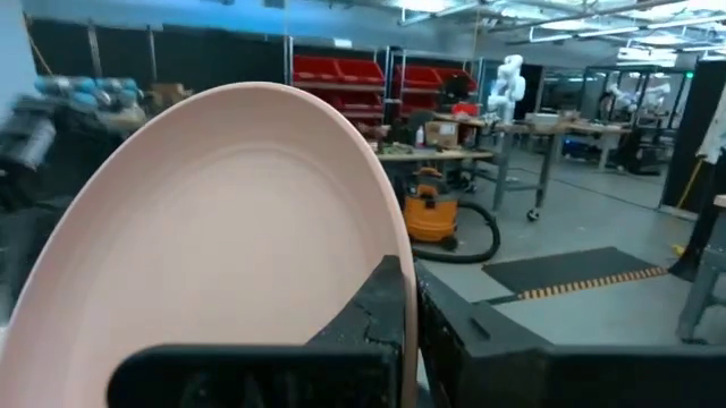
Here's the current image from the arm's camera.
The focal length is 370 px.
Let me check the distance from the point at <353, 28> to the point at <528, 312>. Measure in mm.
That's roughly 3882 mm.
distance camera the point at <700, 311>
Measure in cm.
The depth is 190.9 cm.
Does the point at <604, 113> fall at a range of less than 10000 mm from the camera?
yes
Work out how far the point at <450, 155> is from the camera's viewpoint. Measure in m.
Close to 3.090 m.
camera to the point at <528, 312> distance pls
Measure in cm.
I'd estimate 214.6 cm.
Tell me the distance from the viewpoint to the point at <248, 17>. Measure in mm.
I'd estimate 4158 mm.
